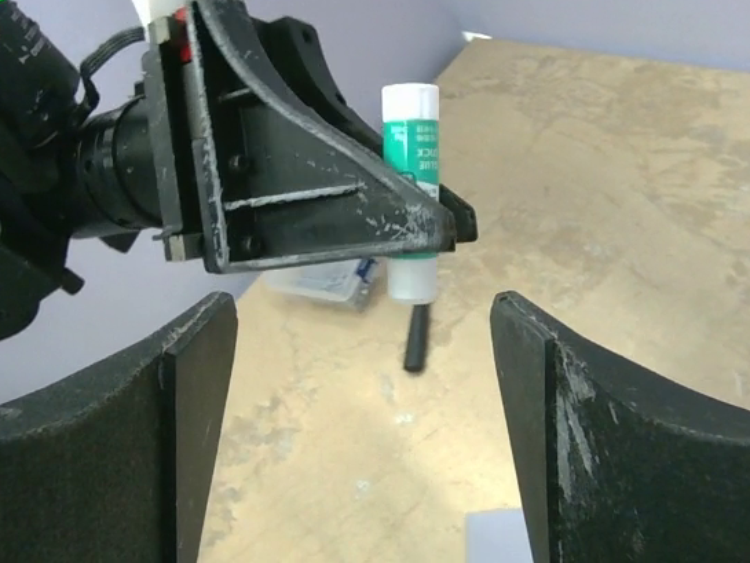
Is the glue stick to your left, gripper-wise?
No
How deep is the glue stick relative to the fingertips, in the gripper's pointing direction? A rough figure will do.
Looks like 9 cm.
